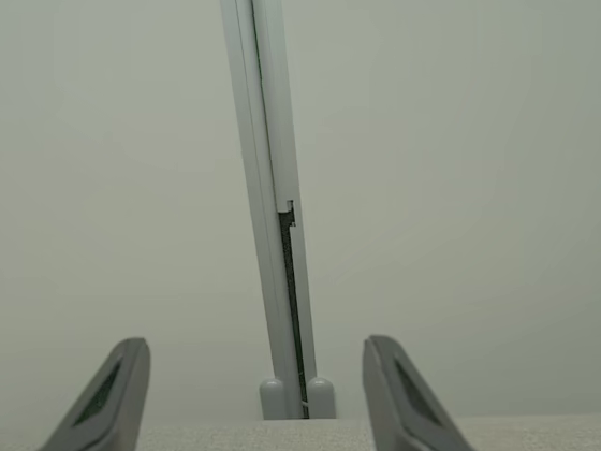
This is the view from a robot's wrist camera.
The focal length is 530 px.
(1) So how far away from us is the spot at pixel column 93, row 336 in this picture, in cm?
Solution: It's about 75.3 cm away.
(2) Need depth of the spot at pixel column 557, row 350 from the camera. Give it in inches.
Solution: Somewhere near 27.5 in.
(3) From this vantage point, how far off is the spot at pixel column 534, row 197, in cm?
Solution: It's about 65.9 cm away.
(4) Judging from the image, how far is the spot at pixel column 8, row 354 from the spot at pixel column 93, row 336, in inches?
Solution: Approximately 6.1 in.
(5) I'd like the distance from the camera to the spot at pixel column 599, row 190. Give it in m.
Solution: It's about 0.651 m away.
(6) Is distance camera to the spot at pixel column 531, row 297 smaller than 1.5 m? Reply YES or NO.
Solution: YES.
